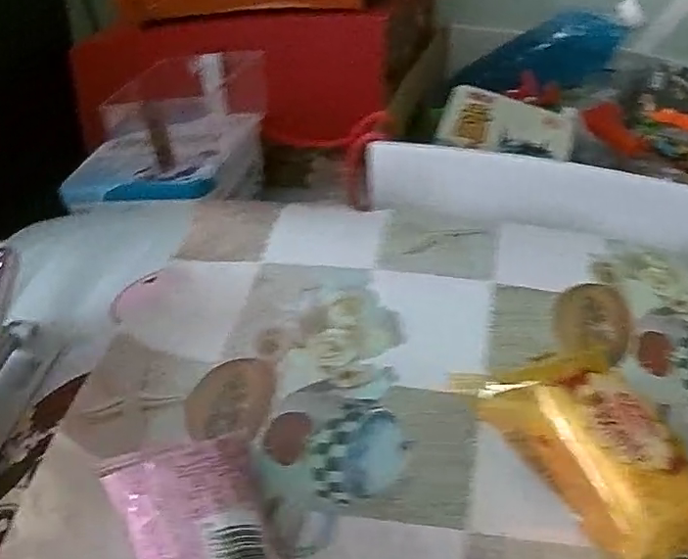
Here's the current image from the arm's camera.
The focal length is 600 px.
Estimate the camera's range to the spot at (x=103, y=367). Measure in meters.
I'd say 0.258 m.
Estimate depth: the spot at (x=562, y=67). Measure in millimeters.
518 mm.
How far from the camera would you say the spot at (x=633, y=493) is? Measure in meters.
Looks like 0.166 m.
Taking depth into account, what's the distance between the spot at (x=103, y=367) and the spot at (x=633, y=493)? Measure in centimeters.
Approximately 22.5 cm.
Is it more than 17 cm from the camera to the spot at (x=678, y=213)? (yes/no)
Yes.
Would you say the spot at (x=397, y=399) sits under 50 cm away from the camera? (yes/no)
Yes.
